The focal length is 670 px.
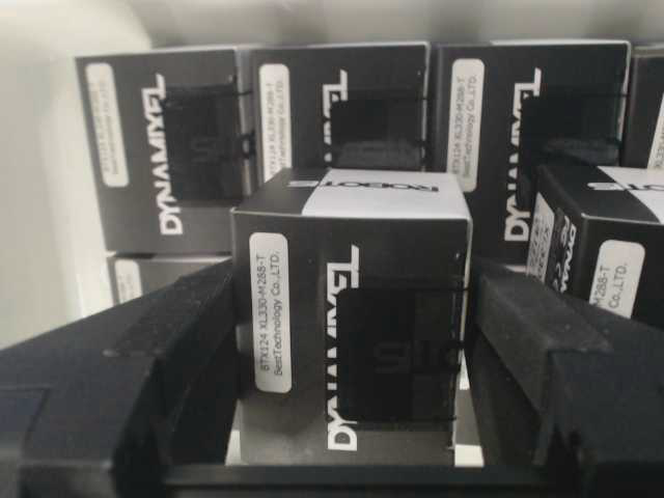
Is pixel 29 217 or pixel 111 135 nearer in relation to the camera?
pixel 111 135

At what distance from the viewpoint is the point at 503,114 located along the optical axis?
0.167 m

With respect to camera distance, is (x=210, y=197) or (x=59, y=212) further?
(x=59, y=212)

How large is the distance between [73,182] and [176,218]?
77 millimetres

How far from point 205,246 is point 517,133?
0.087 m

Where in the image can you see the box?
(353, 323)

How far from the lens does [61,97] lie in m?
0.229

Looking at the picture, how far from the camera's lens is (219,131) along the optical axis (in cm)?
17.4

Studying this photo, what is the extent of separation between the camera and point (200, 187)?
7.04 inches

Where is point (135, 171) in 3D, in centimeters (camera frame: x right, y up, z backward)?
(-5.1, 2.3, -18.0)

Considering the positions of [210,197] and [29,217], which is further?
[29,217]

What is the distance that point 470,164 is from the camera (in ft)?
0.562

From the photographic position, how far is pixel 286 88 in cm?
17.0

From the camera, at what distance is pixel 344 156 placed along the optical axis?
0.579ft

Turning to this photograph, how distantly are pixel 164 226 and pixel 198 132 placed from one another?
0.092 feet

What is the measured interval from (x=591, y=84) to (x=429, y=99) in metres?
0.039

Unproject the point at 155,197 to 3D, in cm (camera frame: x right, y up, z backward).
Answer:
(-4.7, 1.6, -18.2)

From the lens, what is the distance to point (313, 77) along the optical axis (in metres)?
0.168
